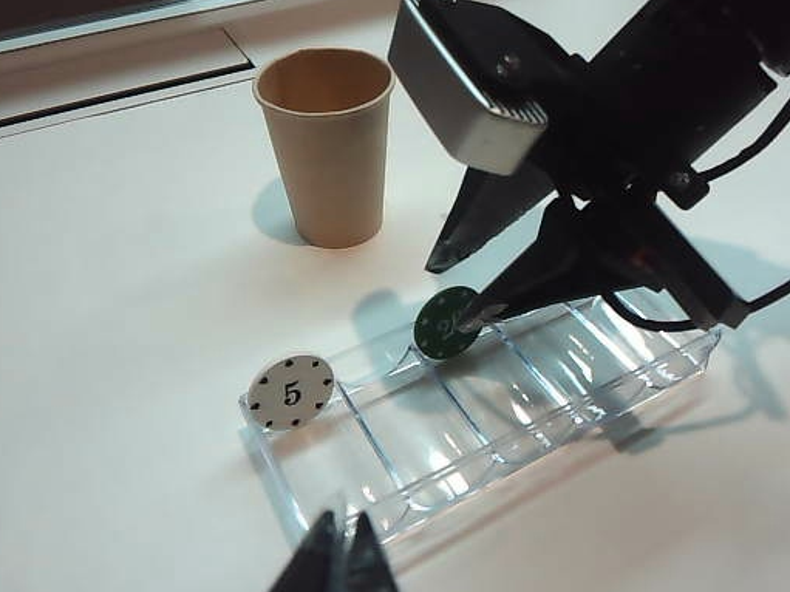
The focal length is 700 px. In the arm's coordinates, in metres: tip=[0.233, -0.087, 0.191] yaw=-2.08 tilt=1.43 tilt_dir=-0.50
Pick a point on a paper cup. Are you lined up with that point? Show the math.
Paper cup: pixel (325, 142)
Spot straight below the gripper: below the picture
Error right in the picture: about -0.042 m
Error up in the picture: about 0.260 m
Picture right, in the arm's axes = (cos(yaw), sin(yaw)) = (cos(-2.08), sin(-2.08)) = (-0.487, -0.873)
Picture up, in the arm's axes = (-sin(yaw), cos(yaw)) = (0.873, -0.487)
Move = error right * picture right + error up * picture up = -0.042 * (-0.487, -0.873) + 0.260 * (0.873, -0.487) = (0.247, -0.090) m
New position = tip + move = (0.233, -0.087) + (0.247, -0.090) = (0.480, -0.177) m
Length of the move = sqrt(0.247^2 + (-0.090)^2) = 0.263 m
Lined up (within 0.02 m)? 0.263 >= 0.02, so no
